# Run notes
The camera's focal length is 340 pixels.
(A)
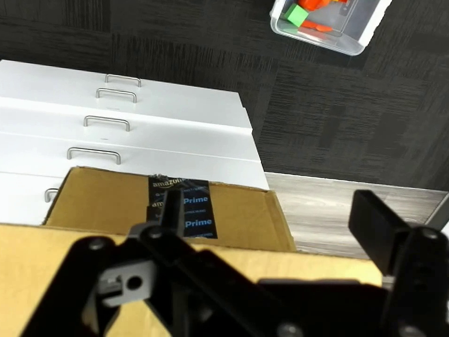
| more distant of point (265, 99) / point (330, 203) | point (330, 203) |
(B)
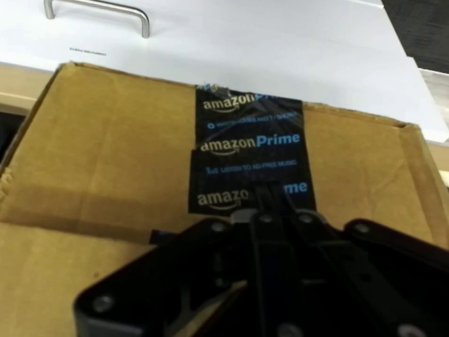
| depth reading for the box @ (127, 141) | 0.18 meters |
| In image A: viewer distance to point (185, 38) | 1.20 meters |
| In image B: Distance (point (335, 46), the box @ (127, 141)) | 0.36 meters |
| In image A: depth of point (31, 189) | 0.61 meters |
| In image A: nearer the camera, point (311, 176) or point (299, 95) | point (299, 95) |
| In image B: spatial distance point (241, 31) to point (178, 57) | 0.10 meters |
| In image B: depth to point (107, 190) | 0.16 meters |
